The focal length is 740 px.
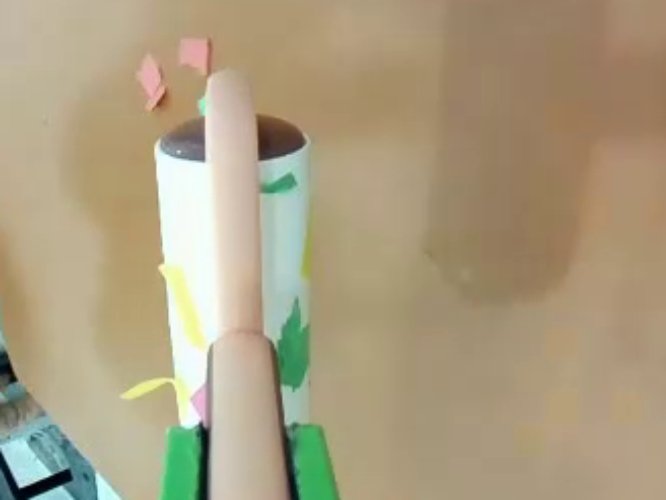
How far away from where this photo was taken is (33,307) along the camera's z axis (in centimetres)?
71.6

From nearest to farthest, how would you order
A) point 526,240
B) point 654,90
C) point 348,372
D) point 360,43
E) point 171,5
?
1. point 654,90
2. point 526,240
3. point 360,43
4. point 348,372
5. point 171,5

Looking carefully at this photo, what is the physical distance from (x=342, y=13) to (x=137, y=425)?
1.293ft

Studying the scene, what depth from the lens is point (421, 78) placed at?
289mm

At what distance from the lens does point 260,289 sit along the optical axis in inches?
6.90

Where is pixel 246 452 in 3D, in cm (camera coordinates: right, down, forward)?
(-1.6, 3.8, 13.6)

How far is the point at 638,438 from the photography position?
0.242m

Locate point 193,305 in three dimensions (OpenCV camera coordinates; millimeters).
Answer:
(-37, 15, 193)

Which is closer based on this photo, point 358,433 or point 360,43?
point 360,43

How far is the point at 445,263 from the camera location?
300 millimetres

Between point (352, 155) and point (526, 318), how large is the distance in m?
0.108

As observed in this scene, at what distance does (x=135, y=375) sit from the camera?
554mm

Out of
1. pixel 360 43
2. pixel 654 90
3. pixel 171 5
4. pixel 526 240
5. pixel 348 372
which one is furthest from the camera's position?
pixel 171 5

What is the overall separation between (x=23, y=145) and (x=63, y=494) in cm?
247.3

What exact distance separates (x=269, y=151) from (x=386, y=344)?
0.168m

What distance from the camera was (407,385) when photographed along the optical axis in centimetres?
33.1

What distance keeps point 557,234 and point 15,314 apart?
26.63 inches

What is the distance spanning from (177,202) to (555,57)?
0.458 ft

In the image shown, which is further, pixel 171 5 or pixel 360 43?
pixel 171 5

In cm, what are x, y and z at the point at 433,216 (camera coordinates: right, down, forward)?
(4.1, -1.4, 30.0)

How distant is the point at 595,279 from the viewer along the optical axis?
24.6 cm

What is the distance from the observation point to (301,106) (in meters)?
0.347

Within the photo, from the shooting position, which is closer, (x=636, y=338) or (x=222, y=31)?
(x=636, y=338)
